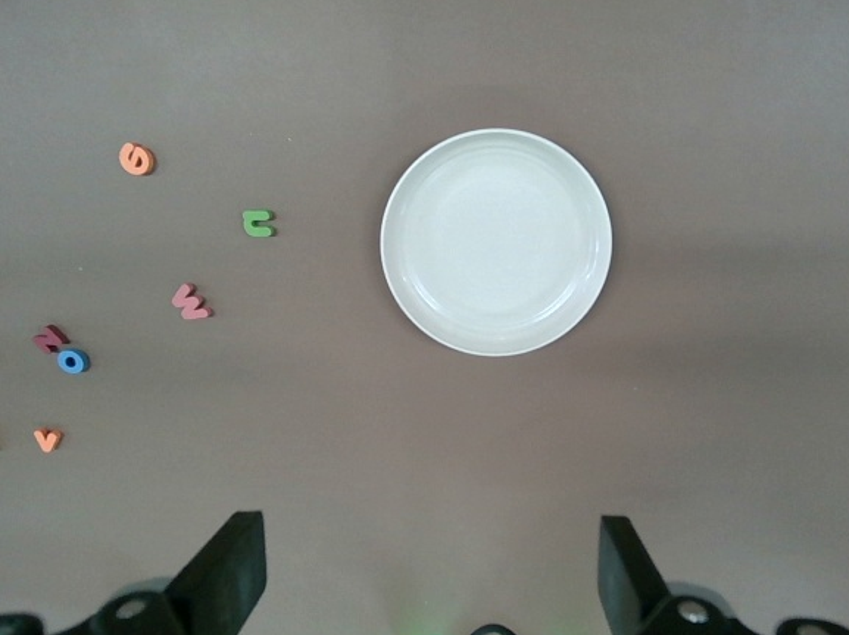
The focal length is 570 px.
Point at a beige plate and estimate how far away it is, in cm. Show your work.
Position in the image: (498, 241)
Edge pixels: (380, 242), (611, 242)
Apparent size = 611 - 380 = 231 px
Physical size ≈ 19.9 cm
Depth = focal length * physical size / apparent size = 570 * 19.9 / 231 = 49.1 cm
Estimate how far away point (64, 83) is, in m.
0.48
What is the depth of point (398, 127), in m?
0.48
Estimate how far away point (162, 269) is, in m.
0.53
